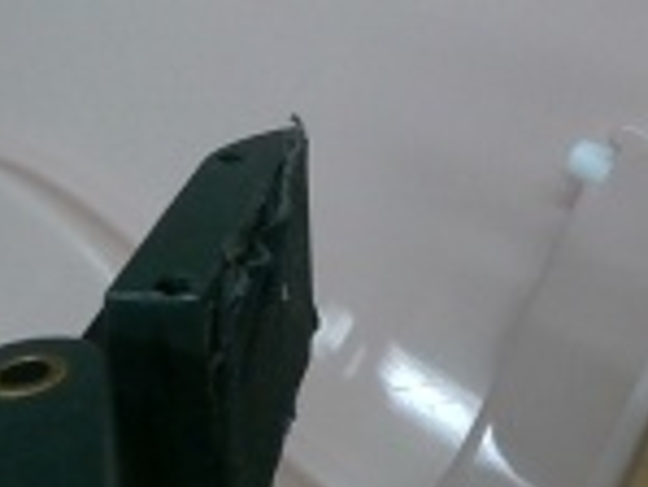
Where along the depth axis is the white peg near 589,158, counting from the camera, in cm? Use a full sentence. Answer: The photo places the white peg near 589,158 at a depth of 13.0 cm.
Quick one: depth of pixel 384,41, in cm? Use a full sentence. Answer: In camera coordinates, pixel 384,41 has a depth of 16.1 cm.
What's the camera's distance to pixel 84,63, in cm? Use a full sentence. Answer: The z-distance from the camera to pixel 84,63 is 19.1 cm.
